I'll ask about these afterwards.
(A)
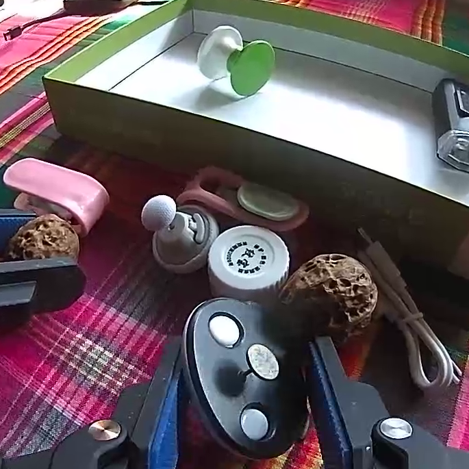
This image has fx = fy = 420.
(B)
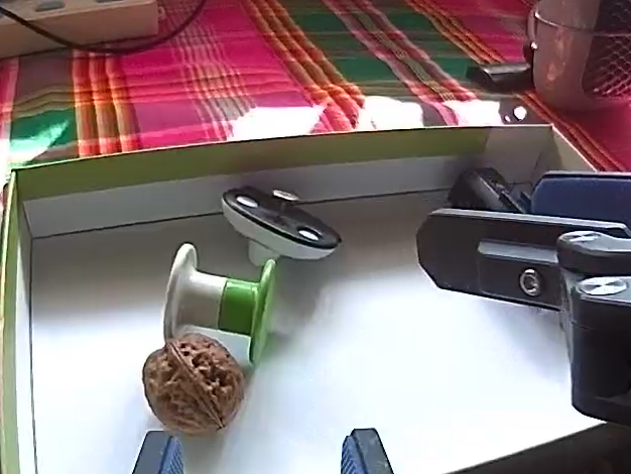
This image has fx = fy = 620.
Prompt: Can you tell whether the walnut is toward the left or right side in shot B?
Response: Left.

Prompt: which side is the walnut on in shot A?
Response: Right.

